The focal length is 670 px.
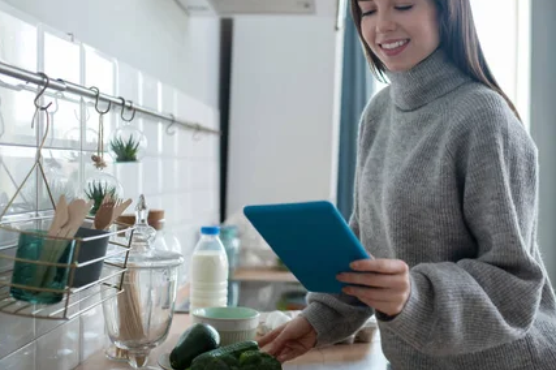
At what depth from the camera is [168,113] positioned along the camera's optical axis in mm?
1788

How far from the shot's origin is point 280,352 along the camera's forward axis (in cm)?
117

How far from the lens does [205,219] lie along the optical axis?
2408 millimetres

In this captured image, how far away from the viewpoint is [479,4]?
10.4 ft

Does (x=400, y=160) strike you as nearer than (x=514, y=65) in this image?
Yes

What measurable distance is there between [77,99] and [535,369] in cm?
87

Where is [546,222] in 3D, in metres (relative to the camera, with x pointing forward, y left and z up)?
(3.07, -1.23, -0.17)

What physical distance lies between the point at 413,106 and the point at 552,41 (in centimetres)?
220

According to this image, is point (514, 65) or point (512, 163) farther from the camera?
point (514, 65)

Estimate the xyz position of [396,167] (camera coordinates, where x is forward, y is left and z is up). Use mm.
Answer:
(1095, -194, 29)

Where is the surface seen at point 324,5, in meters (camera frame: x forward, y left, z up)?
(2.04, -0.14, 0.55)

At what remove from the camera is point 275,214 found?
0.82 metres

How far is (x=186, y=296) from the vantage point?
1.93 metres

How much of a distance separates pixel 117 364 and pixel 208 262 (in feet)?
1.40

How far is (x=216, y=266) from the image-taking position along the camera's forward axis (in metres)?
1.60

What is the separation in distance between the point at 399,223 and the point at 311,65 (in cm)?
174

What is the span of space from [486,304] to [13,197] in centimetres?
64

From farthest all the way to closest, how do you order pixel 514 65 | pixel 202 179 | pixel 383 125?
pixel 514 65, pixel 202 179, pixel 383 125

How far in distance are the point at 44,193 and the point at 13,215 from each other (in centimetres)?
10

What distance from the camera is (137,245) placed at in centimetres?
119

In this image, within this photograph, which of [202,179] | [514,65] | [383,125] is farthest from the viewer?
[514,65]

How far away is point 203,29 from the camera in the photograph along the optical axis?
8.05ft
